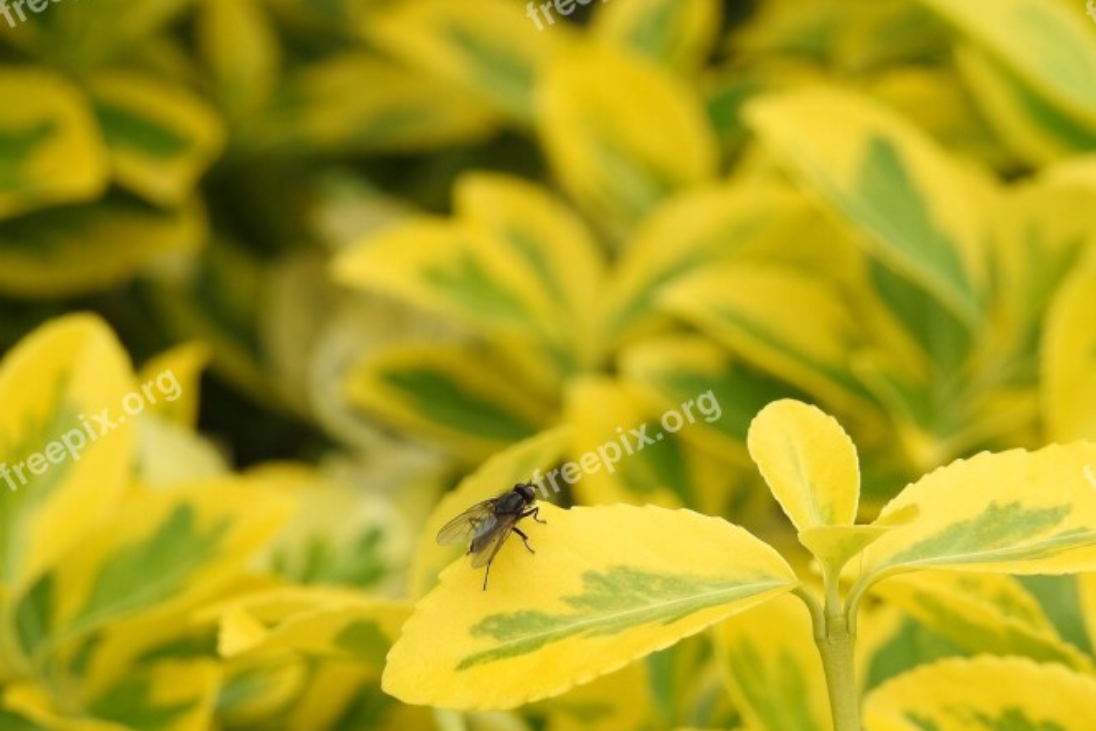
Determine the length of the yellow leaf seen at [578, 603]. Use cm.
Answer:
~2.6 cm
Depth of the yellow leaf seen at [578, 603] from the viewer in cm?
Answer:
~15.5 cm
